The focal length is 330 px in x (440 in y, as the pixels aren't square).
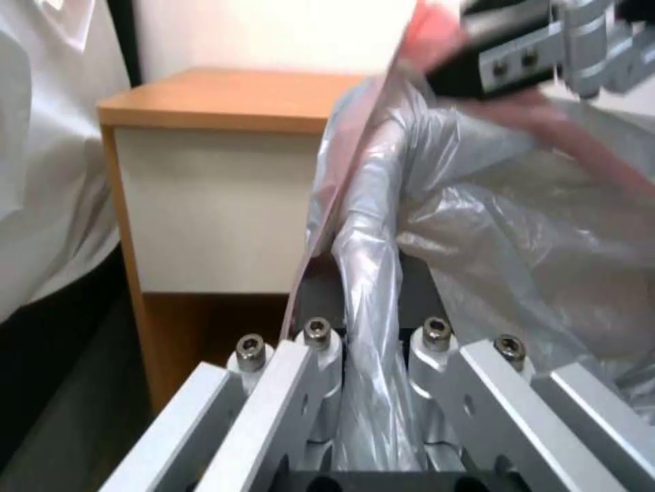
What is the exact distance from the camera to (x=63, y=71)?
1.190ft

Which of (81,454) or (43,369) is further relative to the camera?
(81,454)

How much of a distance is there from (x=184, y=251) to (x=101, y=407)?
33.3 centimetres

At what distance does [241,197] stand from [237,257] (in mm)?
56

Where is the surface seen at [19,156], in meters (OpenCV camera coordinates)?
(-0.192, -0.042, 0.206)

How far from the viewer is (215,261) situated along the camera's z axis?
376mm

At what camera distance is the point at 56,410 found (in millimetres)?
434

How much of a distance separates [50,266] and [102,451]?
0.325m

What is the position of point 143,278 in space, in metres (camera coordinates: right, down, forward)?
(-0.210, 0.028, 0.381)

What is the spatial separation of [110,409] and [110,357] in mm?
67

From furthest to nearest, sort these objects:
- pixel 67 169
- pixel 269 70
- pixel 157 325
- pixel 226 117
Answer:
1. pixel 269 70
2. pixel 157 325
3. pixel 67 169
4. pixel 226 117

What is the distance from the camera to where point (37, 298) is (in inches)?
12.45

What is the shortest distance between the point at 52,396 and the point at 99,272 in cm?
12.6

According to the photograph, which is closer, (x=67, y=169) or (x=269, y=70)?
(x=67, y=169)

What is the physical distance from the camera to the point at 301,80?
52.9 cm

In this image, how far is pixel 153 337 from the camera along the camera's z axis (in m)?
0.423

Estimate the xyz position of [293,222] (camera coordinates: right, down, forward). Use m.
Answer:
(-0.036, -0.019, 0.365)

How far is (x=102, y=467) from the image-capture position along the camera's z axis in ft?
1.714

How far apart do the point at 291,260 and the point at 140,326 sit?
0.654ft

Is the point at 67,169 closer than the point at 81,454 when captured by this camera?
Yes

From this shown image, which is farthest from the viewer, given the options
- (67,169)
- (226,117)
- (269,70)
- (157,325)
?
(269,70)

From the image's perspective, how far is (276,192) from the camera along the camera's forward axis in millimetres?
353

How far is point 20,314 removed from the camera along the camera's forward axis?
0.302 m
